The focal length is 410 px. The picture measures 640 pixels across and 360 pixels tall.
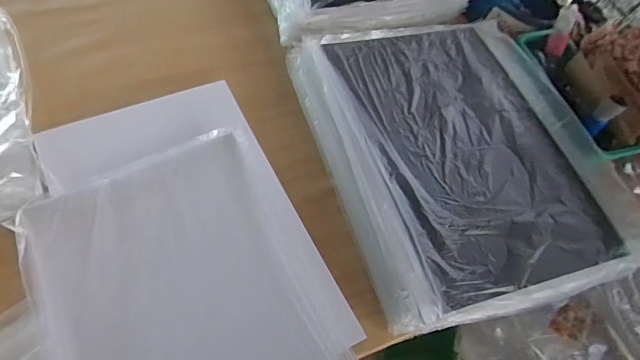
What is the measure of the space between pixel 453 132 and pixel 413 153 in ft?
0.236

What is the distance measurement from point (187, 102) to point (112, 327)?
0.287 metres

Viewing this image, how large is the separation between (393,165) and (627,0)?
0.596m

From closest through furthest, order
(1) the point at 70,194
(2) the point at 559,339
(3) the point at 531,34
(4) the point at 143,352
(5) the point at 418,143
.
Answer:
(4) the point at 143,352 < (1) the point at 70,194 < (5) the point at 418,143 < (3) the point at 531,34 < (2) the point at 559,339

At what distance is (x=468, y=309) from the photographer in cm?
45.2

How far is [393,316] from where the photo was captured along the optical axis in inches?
17.74

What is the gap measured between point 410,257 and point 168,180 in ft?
0.917

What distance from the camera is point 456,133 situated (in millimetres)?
561

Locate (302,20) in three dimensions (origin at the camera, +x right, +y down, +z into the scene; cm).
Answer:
(-2.9, -23.3, 61.8)

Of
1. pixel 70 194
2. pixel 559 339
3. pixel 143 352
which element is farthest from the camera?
pixel 559 339

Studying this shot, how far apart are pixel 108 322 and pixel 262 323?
0.508 ft

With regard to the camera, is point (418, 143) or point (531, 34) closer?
point (418, 143)

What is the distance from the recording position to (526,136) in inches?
23.14

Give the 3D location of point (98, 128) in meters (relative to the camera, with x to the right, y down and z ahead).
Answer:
(-0.271, -0.063, 0.478)

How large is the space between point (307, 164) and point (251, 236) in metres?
0.156

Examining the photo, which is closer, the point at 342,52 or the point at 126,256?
the point at 126,256

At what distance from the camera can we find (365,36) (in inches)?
24.17

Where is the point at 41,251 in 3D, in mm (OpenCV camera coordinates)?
(-297, 76, 404)

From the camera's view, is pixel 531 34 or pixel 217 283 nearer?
pixel 217 283

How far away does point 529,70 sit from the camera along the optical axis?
0.624 m

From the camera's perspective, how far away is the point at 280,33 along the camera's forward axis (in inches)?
25.33

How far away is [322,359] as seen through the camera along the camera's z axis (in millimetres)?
375

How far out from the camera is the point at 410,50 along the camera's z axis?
0.624 meters
